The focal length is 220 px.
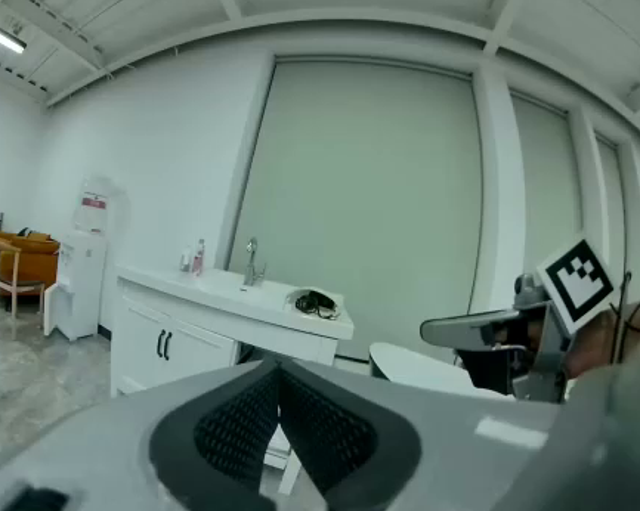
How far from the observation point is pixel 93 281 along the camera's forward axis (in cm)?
121.0

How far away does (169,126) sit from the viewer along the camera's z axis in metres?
1.36

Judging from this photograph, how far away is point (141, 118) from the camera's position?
140.2 cm

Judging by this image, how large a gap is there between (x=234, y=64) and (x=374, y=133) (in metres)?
1.26

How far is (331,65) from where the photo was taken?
1.50 meters

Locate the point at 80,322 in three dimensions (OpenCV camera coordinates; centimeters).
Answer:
(-182.8, 54.9, 109.5)

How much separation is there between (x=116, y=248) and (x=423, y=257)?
2200 mm

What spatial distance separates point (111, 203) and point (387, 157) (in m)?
2.13

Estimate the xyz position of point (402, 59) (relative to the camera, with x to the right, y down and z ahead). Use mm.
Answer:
(729, -1548, 1442)

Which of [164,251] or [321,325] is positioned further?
[164,251]

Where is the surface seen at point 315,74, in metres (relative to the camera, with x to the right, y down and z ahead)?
(0.019, -1.440, 1.502)

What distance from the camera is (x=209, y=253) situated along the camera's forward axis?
1.23m

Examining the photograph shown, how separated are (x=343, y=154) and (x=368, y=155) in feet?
0.54

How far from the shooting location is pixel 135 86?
1.47 meters

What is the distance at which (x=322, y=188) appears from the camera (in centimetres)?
140.0

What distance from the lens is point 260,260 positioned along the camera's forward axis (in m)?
1.37

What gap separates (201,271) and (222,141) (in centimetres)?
88.6

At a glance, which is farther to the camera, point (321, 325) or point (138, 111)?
point (138, 111)

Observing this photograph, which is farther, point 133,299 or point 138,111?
point 138,111

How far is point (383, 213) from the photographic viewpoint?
136.7cm

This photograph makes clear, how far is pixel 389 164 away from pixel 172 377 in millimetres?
1656
